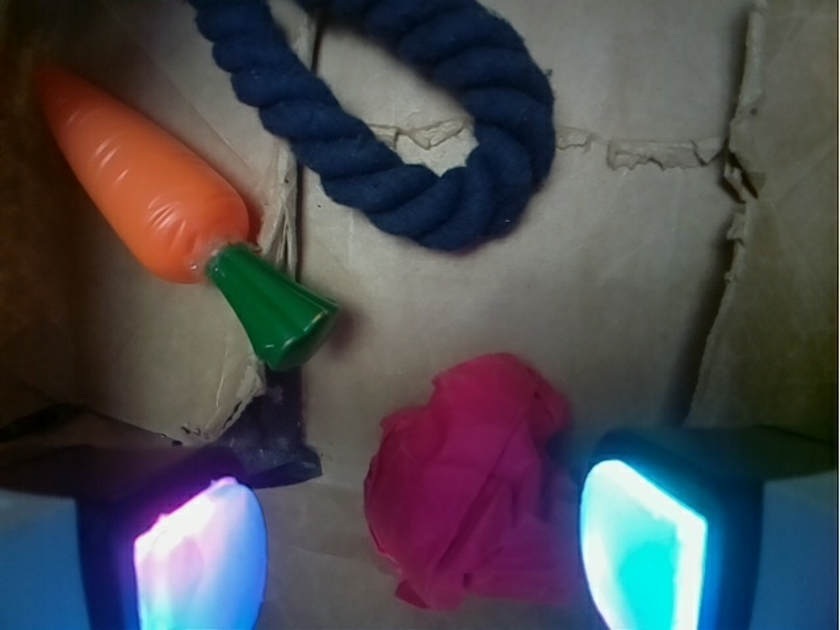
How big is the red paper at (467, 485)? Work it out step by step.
True size ≈ 4.8 cm
Opposite edges: (467, 361), (467, 597)
Apparent size = 597 − 361 = 236 px
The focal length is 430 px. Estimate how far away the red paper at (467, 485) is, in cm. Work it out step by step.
Distance from the camera = focal length × true size ÷ apparent size = 430 × 4.8 ÷ 236 = 8.7 cm
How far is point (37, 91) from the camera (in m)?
0.115
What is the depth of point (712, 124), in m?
0.093
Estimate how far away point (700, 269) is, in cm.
10.1
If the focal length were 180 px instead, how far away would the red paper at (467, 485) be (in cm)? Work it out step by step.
Distance from the camera = focal length × true size ÷ apparent size = 180 × 4.8 ÷ 236 = 3.7 cm
